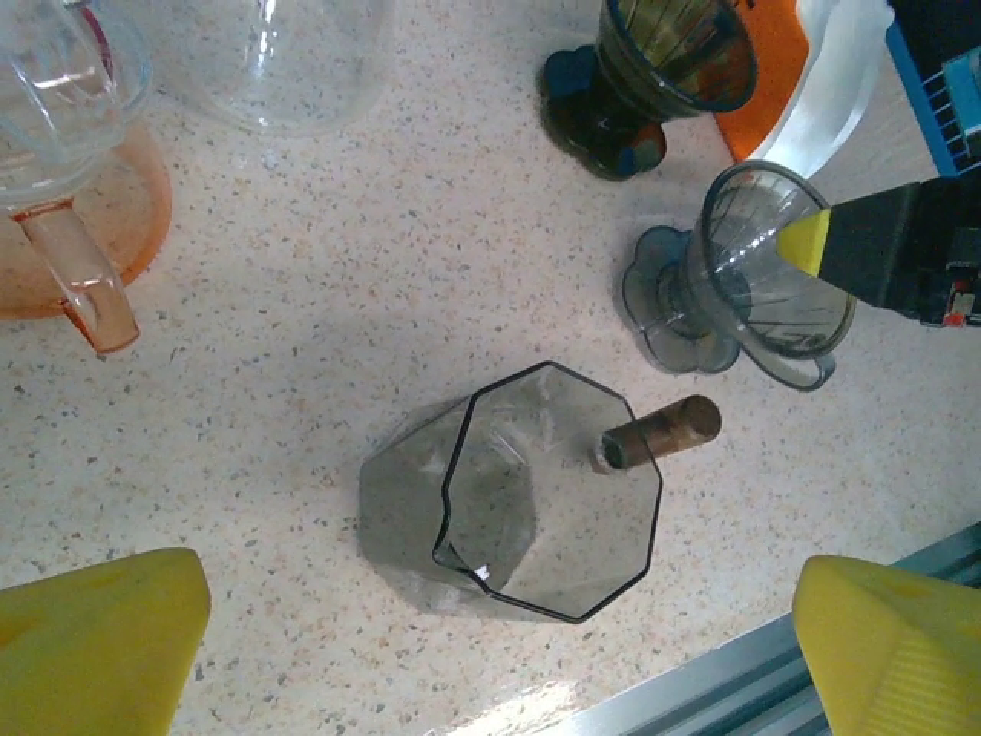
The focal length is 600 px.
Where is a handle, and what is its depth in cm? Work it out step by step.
Location: (97, 305)
Edges: (44, 206), (121, 346)
Size in the image = sqrt((121 - 44)^2 + (346 - 206)^2) = 160 px
Physical size: about 4.5 cm
Depth = focal length * physical size / size in the image = 600 * 4.5 / 160 = 16.9 cm
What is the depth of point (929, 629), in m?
0.067
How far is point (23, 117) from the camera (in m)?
0.152
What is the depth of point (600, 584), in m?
0.187
